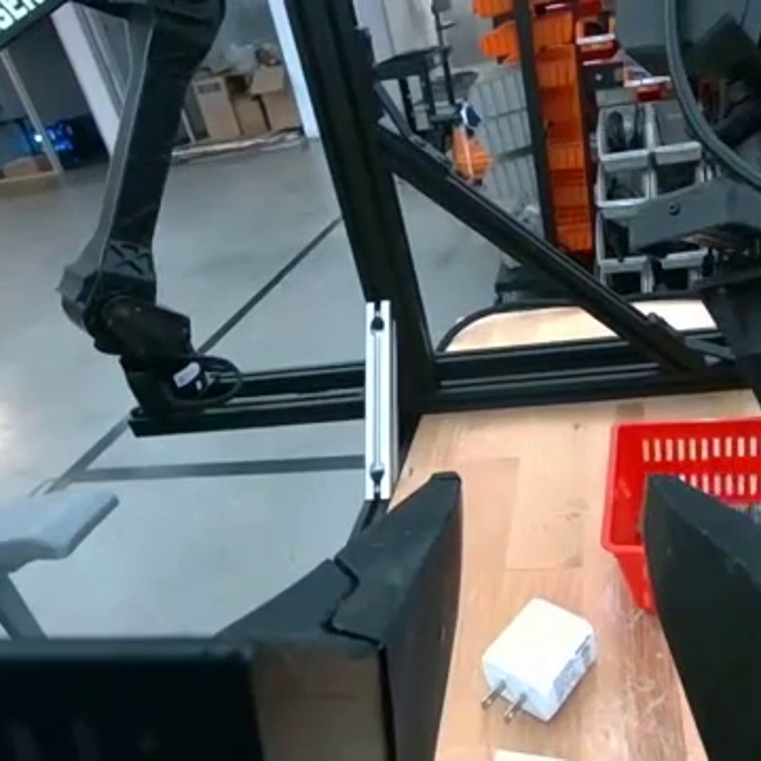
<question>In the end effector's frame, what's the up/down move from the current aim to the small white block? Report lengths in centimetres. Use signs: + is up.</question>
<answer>-18.0</answer>
